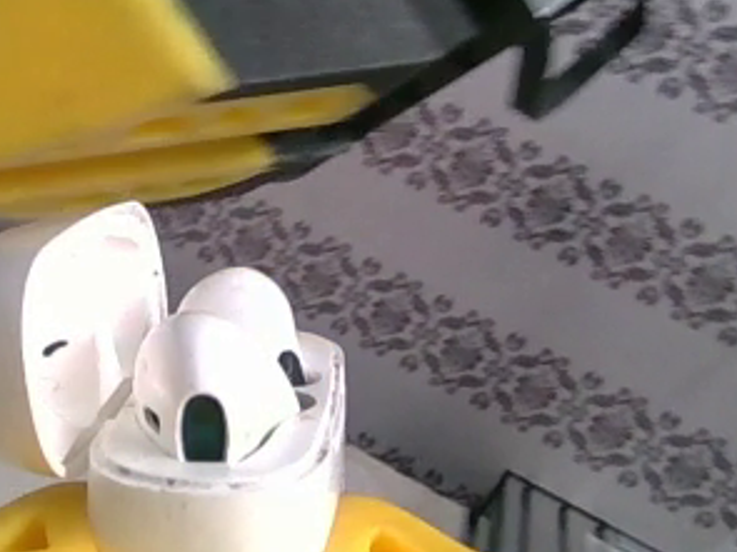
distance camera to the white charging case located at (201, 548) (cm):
8
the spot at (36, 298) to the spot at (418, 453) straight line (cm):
73
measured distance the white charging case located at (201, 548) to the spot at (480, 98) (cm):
64
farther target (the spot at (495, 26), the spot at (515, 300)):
spot at (515, 300)
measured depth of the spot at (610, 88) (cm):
68
